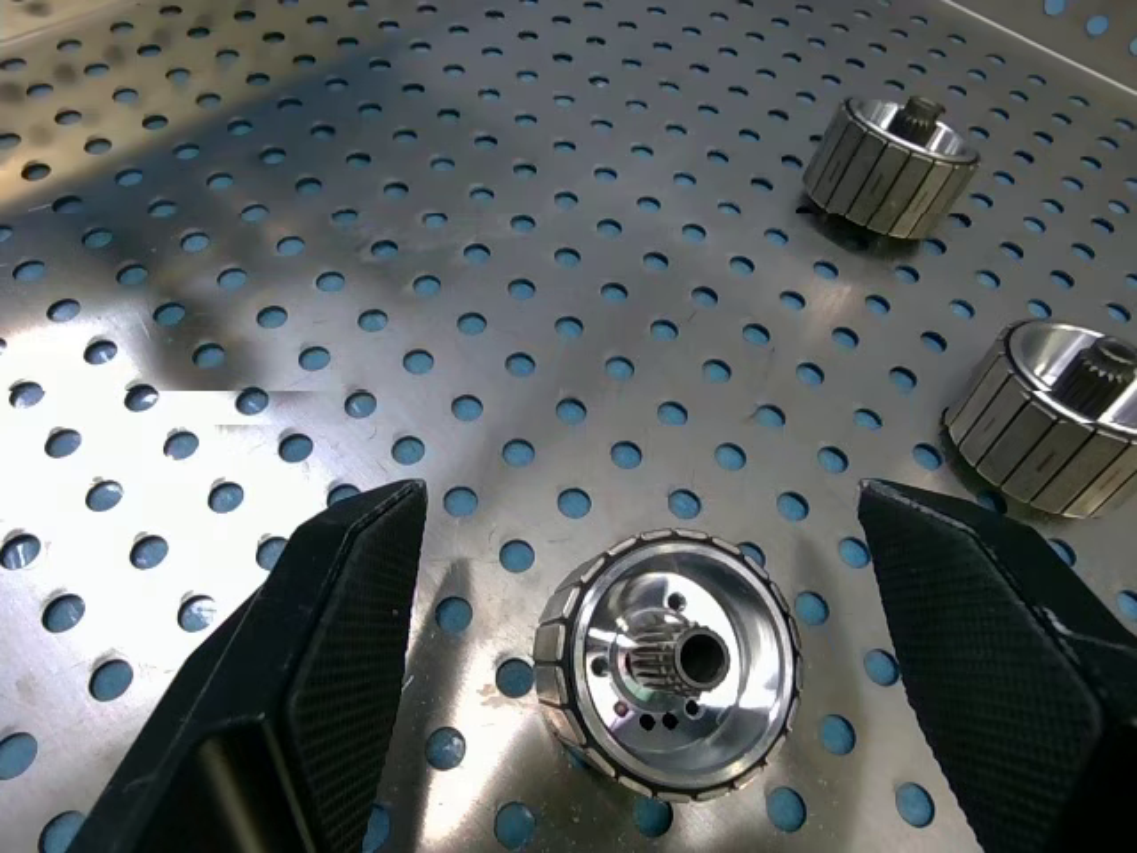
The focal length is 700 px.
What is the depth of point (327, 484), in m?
0.129
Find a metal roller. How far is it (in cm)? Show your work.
Position in the image: (890, 169)
Opposite edges: (826, 129), (956, 195)
Apparent size = sqrt((956 - 826)**2 + (195 - 129)**2) = 146 px
Actual size ~ 3.5 cm
Depth = focal length * actual size / apparent size = 700 * 3.5 / 146 = 16.8 cm
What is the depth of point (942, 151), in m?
0.168
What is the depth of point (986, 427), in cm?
13.9
